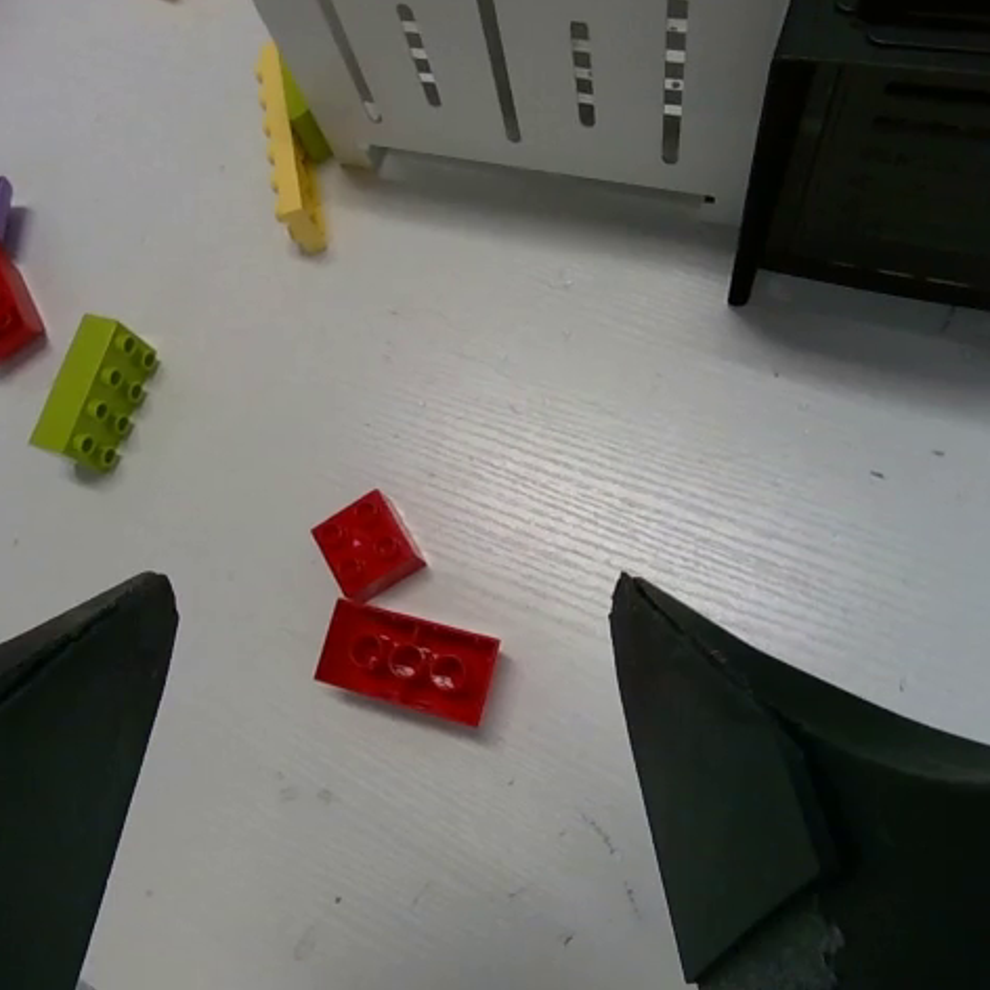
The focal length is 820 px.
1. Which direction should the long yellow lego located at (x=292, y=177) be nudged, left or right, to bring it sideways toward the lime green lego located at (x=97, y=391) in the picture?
Left
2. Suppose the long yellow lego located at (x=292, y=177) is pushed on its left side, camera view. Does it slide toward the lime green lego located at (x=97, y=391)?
No
